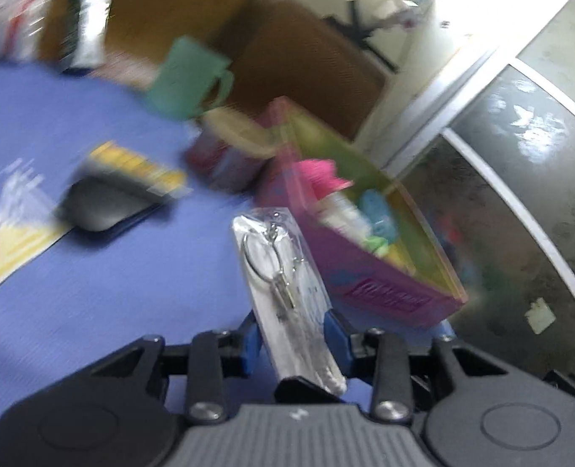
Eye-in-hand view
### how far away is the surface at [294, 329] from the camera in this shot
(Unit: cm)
14.0 centimetres.

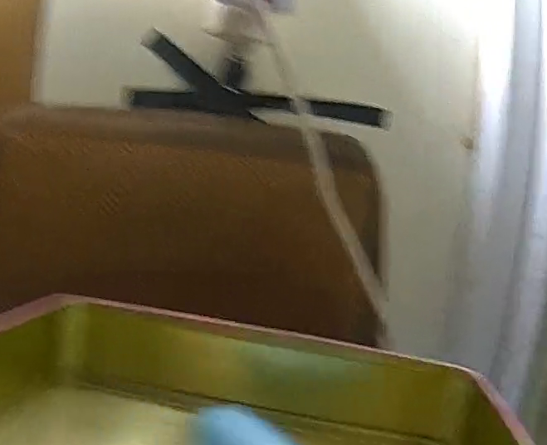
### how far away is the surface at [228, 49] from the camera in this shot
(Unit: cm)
51.1 centimetres.

